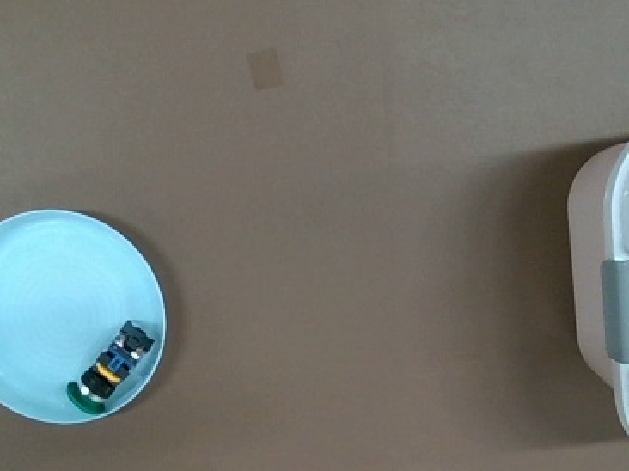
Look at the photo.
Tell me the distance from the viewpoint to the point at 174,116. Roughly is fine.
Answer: 0.55 m
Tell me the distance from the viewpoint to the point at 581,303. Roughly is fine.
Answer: 0.53 m
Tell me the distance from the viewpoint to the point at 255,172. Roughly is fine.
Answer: 0.55 m
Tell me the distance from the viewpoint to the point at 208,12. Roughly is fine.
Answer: 0.54 m
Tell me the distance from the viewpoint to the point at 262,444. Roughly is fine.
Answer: 0.57 m
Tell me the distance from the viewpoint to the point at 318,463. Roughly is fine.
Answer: 0.58 m
